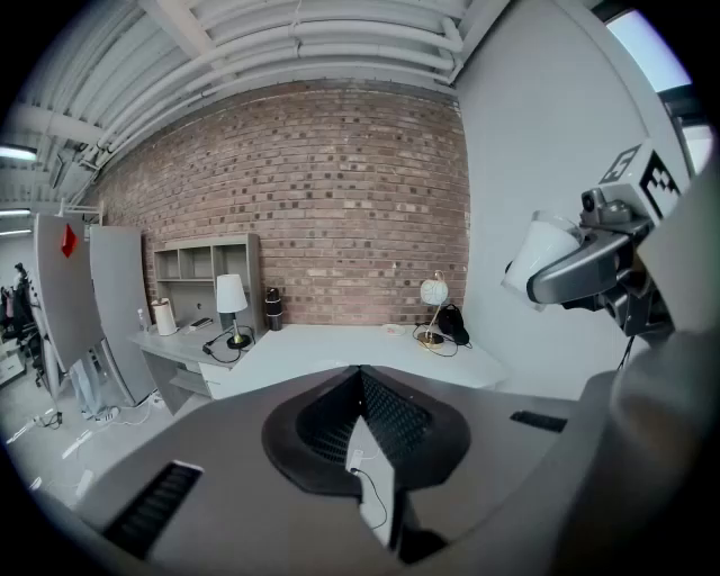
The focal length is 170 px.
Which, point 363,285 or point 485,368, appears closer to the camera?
point 485,368

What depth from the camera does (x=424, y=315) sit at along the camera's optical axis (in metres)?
1.103

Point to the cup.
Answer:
(541, 252)

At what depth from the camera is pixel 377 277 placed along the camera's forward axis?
103.3 cm

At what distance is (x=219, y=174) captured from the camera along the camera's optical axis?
0.828m

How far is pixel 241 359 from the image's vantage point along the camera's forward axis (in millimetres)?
639

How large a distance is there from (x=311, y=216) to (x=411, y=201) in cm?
61.3

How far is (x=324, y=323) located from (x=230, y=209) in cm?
97.6

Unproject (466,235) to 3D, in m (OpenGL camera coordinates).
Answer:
(0.722, 0.348, -1.016)

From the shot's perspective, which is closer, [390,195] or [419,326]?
[390,195]

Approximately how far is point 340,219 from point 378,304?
0.568 meters

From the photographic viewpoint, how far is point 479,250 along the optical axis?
92.5 cm

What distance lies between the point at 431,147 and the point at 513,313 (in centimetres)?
111.1

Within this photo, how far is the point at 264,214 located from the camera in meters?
0.914

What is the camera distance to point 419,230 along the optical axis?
3.256ft

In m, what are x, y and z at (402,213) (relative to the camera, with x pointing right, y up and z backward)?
(0.257, 0.448, -0.966)

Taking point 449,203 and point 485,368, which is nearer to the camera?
point 485,368

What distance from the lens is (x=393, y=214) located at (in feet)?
3.165
